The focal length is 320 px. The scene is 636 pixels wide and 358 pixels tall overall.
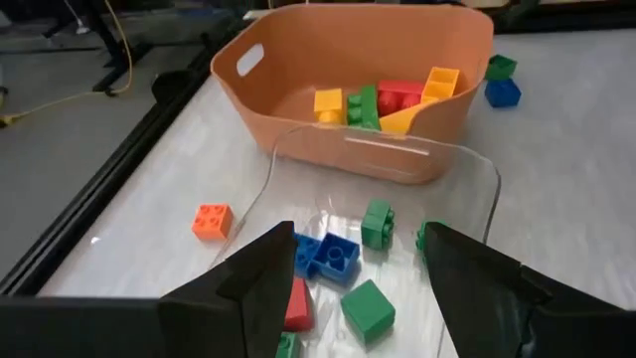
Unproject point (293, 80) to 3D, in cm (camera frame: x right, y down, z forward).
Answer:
(-4.1, -15.5, 48.7)

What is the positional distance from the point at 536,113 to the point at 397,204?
0.227 m

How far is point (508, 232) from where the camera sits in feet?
0.985

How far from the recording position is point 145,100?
7.747 feet

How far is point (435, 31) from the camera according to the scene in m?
0.382

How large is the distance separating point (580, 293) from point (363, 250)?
0.828 ft

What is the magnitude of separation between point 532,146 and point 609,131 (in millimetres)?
90

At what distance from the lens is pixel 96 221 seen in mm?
385

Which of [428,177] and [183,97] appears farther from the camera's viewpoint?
[183,97]

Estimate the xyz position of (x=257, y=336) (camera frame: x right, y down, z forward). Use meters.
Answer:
(-0.014, 0.033, 0.069)

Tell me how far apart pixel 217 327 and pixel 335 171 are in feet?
1.108

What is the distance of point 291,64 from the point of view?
0.471 m

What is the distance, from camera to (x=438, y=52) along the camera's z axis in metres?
0.390

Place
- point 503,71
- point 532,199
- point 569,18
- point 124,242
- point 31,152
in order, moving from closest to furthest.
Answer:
1. point 532,199
2. point 124,242
3. point 503,71
4. point 569,18
5. point 31,152

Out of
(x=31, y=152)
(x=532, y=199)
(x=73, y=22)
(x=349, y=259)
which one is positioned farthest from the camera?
(x=73, y=22)

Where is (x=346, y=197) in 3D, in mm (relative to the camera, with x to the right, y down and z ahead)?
(28, 17, 356)

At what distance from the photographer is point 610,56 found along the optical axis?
1.496ft

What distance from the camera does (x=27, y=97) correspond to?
2653 mm

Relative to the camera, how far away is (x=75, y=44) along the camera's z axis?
3.277 metres

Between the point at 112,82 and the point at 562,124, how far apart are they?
10.366ft

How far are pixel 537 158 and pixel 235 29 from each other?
605mm

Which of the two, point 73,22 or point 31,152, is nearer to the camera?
point 31,152

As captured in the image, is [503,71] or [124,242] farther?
[503,71]
